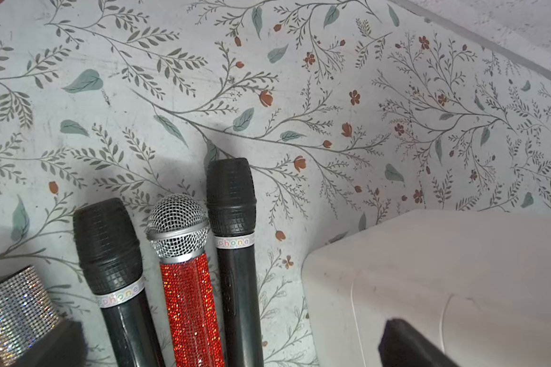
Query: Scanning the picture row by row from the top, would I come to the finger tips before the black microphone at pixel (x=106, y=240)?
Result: No.
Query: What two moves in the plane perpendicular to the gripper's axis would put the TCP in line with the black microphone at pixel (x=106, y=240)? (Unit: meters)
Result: The gripper should go 0.100 m to the left and 0.072 m down.
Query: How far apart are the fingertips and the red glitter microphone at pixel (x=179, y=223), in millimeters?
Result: 166 mm, roughly.
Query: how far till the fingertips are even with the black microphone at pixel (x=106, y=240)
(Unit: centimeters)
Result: Something like 12.3 cm.
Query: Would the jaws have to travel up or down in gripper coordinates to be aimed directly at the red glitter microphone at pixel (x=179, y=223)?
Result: Move the gripper down.
